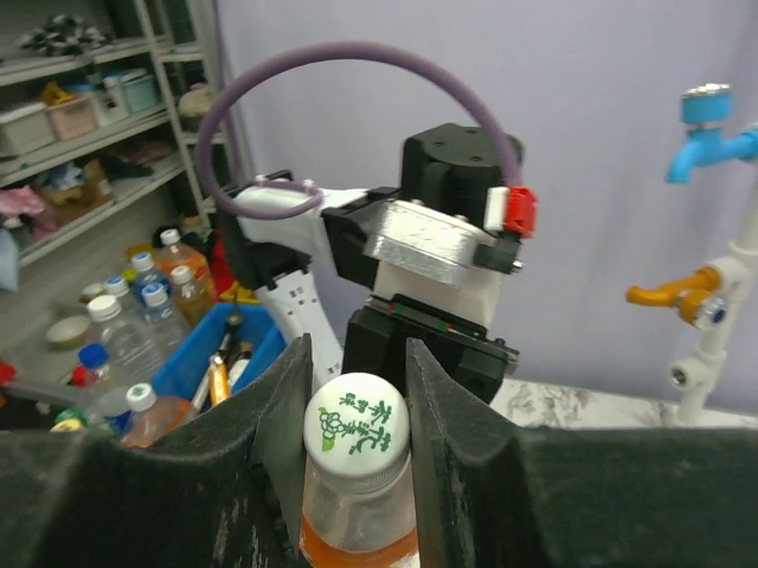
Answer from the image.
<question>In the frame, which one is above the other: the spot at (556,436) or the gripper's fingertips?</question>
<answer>The gripper's fingertips.</answer>
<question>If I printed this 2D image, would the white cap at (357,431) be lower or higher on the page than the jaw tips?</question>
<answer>Lower.</answer>
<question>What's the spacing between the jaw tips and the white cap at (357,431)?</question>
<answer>3.9 centimeters.</answer>
